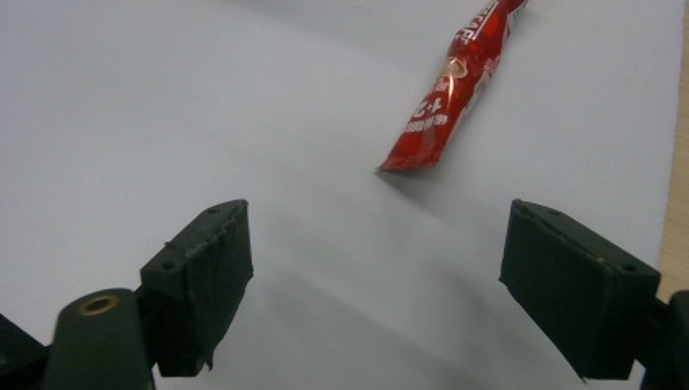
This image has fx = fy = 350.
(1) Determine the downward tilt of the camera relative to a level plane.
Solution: ~60°
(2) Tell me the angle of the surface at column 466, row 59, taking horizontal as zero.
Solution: ~17°
